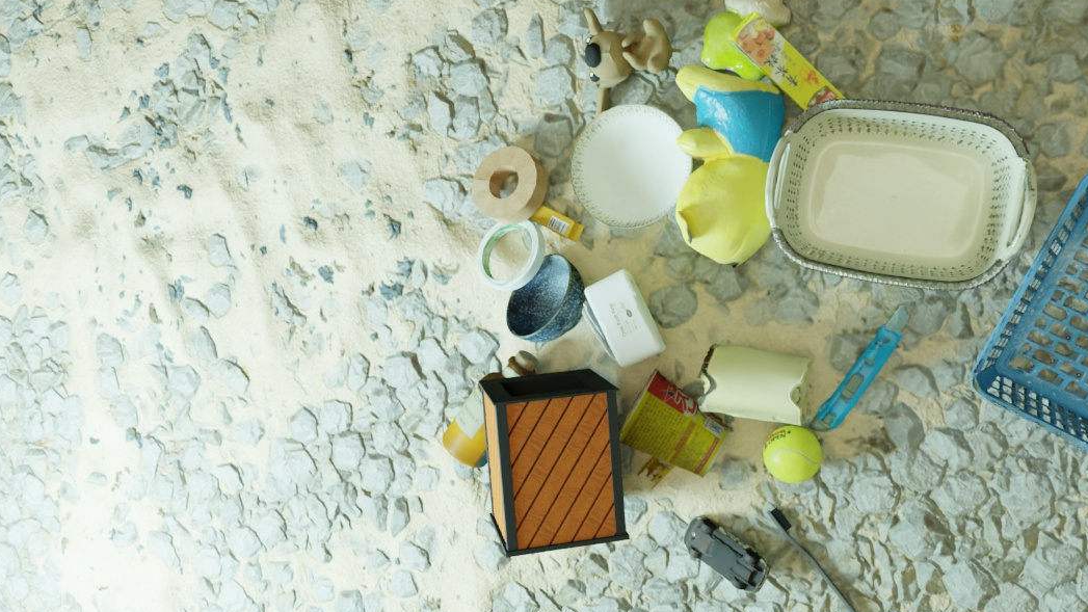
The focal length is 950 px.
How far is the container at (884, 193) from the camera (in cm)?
100.2
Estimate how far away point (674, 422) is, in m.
1.072
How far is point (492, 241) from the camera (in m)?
1.182
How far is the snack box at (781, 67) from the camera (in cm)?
105.9
